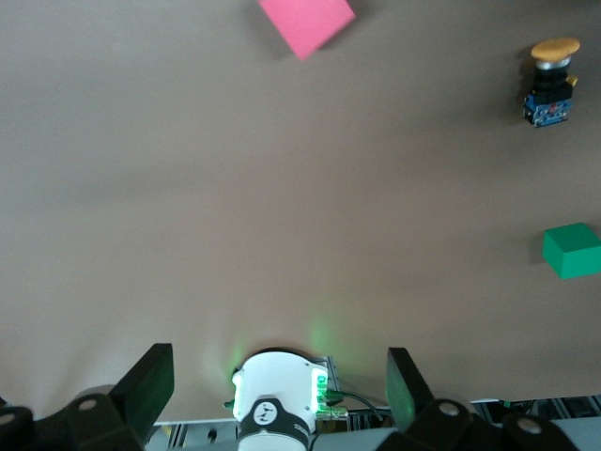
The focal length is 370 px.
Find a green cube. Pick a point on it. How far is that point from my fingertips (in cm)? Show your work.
Where the fingertips would meet: pixel (280, 367), depth: about 16.4 cm
Green cube: pixel (570, 246), depth: about 46.5 cm
Forward = object depth - fingertip depth = 46.5 - 16.4 = 30.1 cm
Right of the fingertips: about 35.5 cm
Down from the fingertips: about -4.0 cm
Total distance = sqrt(forward^2 + right^2 + down^2) = sqrt(30.1^2 + 35.5^2 + (-4.0)^2) = 46.7 cm
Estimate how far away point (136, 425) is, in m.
0.120
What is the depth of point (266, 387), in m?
0.631
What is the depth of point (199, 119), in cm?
41.9
